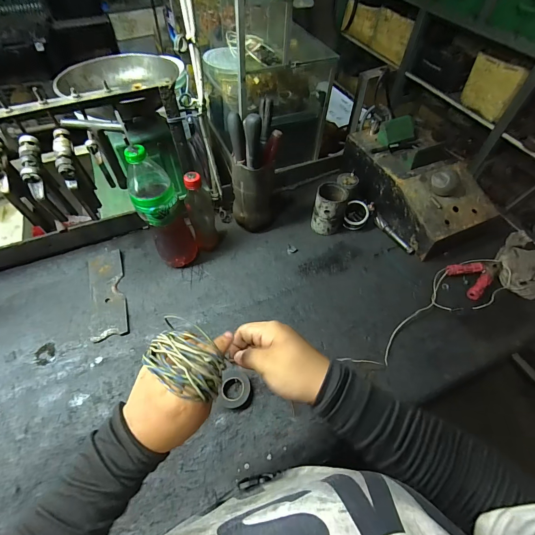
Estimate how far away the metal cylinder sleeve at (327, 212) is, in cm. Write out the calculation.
Edges: (334, 181), (322, 235)
Actual size ≈ 12.8 cm
Apparent size = sqrt((334 - 322)^2 + (235 - 181)^2) = 55 px
Focal length ≈ 300 px
Distance = focal length * actual size / apparent size = 300 * 12.8 / 55 = 69.8 cm
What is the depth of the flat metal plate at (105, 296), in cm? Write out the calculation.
Edges: (105, 252), (109, 337)
Actual size ≈ 17.8 cm
Apparent size = sqrt((109 - 105)^2 + (337 - 252)^2) = 85 px
Distance = focal length * actual size / apparent size = 300 * 17.8 / 85 = 62.8 cm
